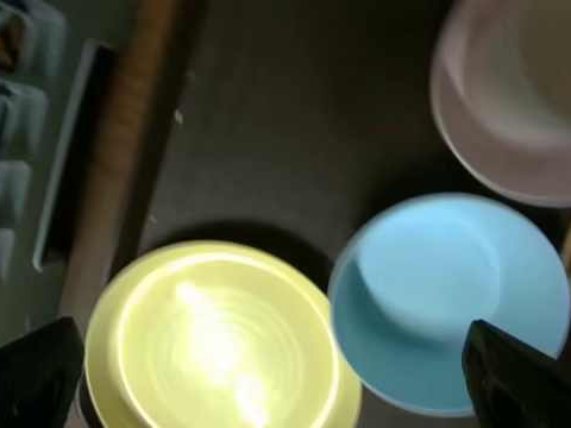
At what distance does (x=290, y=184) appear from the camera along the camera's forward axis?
0.813 feet

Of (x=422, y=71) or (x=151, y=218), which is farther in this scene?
(x=151, y=218)

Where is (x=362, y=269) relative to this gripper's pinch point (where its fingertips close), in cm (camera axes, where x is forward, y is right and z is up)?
(15.5, 5.3, -0.1)

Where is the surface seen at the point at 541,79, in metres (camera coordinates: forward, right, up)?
(0.228, 0.148, 0.078)

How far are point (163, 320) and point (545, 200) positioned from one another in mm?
237

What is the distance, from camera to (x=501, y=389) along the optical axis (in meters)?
0.084

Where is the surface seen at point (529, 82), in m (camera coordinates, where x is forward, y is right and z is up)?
(0.229, 0.142, 0.076)

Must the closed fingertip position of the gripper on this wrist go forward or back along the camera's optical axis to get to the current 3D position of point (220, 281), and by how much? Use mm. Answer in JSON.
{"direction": "forward", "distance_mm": 158}

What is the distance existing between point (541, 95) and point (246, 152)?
0.581ft

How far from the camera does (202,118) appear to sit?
24.5 cm

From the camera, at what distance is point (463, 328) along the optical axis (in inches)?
9.91

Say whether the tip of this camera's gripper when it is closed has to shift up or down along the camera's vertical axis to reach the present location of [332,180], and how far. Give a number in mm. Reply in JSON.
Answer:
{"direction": "up", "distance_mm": 56}

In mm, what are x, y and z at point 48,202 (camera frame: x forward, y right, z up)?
(228, -145, 7)

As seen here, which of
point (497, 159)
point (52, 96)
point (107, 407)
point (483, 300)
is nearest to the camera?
point (52, 96)

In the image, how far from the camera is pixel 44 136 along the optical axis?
0.206m

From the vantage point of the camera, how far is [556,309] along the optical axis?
0.669 feet

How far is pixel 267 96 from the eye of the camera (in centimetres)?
24.1

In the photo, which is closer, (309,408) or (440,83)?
(440,83)

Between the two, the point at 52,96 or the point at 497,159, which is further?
the point at 497,159

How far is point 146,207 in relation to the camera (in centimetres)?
25.6

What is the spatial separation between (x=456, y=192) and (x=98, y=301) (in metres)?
0.252

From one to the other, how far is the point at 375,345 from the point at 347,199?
0.093 metres

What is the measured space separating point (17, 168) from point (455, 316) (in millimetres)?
274

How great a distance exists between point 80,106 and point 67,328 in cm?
17.8

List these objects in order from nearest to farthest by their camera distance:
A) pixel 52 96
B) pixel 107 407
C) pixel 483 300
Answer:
pixel 52 96 < pixel 483 300 < pixel 107 407

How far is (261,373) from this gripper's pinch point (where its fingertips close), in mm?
188

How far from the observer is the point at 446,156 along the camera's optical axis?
23.8cm
